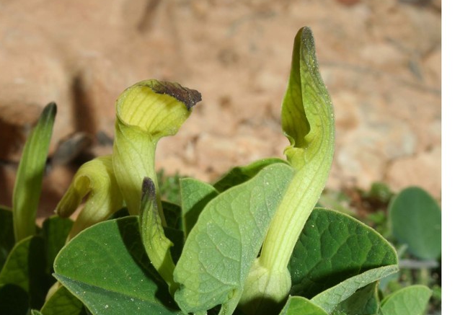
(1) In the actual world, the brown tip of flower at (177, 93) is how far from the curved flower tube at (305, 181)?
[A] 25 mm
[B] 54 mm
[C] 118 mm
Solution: A
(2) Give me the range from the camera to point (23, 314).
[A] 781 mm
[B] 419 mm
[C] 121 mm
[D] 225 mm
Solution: D
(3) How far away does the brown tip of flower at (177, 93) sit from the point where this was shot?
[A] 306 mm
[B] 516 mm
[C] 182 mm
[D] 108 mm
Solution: C
